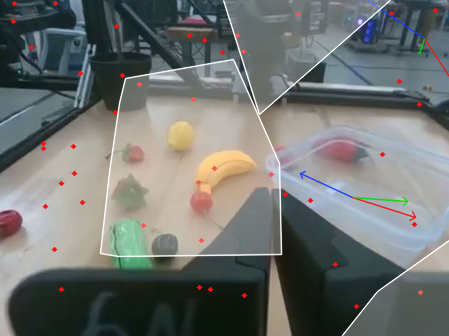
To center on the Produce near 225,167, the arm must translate left.
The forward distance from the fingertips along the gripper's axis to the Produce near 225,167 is 11.5 in.
